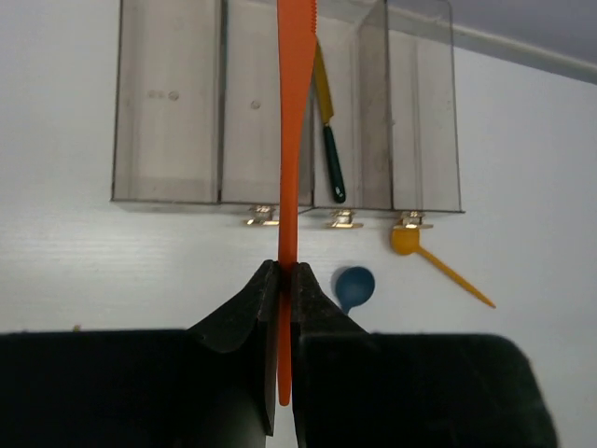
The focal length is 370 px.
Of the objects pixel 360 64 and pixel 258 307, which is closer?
pixel 258 307

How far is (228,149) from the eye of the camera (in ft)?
1.179

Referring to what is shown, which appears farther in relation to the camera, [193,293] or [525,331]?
[525,331]

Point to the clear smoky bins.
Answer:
(168, 198)

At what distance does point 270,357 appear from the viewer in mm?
100

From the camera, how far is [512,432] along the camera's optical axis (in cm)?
2.9

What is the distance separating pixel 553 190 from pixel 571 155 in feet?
0.219

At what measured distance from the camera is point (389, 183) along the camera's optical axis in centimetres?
35.3

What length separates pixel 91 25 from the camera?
0.332 metres

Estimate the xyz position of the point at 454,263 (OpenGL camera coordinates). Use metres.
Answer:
(0.184, -0.041, -0.435)

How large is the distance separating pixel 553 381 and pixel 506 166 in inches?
11.27

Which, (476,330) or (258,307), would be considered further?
(476,330)

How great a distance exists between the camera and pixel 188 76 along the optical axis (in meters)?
0.355

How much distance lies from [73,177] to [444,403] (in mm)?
361

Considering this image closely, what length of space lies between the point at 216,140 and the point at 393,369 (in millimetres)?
352

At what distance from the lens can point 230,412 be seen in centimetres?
6.0

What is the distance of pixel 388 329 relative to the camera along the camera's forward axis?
0.401 m

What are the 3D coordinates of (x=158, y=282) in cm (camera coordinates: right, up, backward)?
(-13.0, -4.8, -33.1)
